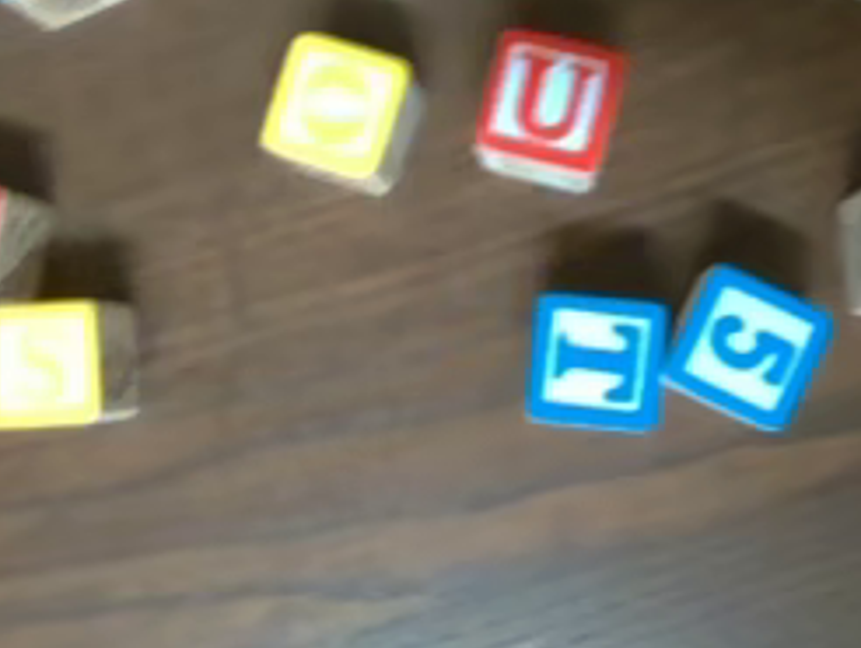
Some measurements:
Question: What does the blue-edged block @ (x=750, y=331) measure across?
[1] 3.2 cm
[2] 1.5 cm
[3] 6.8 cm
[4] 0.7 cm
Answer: [1]

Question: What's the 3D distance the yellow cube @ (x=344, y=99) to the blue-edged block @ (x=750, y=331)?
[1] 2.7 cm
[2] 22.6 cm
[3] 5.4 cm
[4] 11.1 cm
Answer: [4]

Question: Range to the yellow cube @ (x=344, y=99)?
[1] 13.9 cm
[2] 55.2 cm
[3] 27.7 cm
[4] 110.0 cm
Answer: [3]

